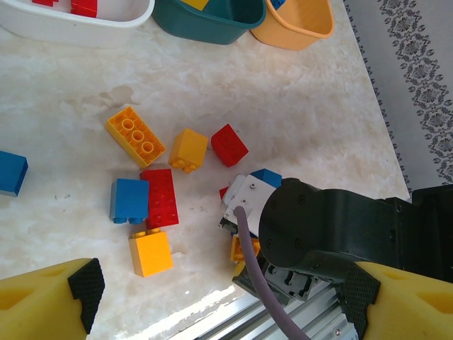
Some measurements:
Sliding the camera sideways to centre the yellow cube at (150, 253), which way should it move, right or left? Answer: left
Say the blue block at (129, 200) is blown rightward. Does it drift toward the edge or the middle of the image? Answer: the middle
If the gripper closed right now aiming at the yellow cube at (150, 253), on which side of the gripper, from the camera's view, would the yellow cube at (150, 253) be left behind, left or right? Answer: left
